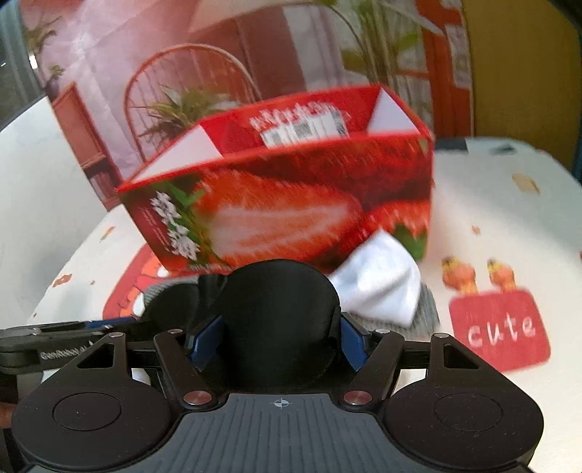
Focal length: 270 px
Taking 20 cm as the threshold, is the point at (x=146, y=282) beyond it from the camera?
Yes
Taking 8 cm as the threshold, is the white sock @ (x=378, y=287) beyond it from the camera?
Yes
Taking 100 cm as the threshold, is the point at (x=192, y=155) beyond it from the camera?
No
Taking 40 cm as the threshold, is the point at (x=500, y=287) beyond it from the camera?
No
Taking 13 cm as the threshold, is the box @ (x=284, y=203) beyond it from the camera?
Yes
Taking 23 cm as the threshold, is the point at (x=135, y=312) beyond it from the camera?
Yes
